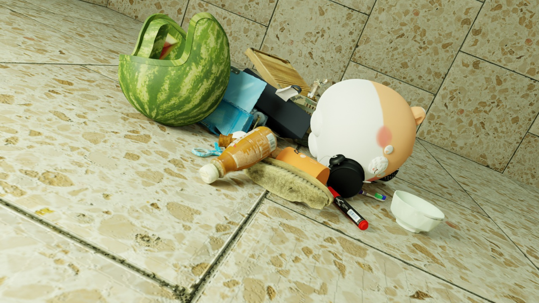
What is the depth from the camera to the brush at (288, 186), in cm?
74.9
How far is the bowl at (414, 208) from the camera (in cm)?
86.5
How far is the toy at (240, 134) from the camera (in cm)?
82.7
